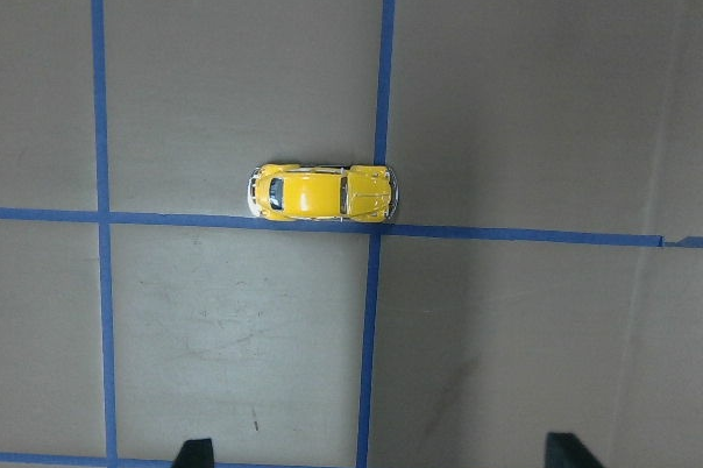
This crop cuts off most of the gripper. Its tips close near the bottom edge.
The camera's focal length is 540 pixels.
(1) fingers to the car seen at (285, 192) how far
(in mm) A rough figure will do. Return JSON.
Solution: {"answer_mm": 298}
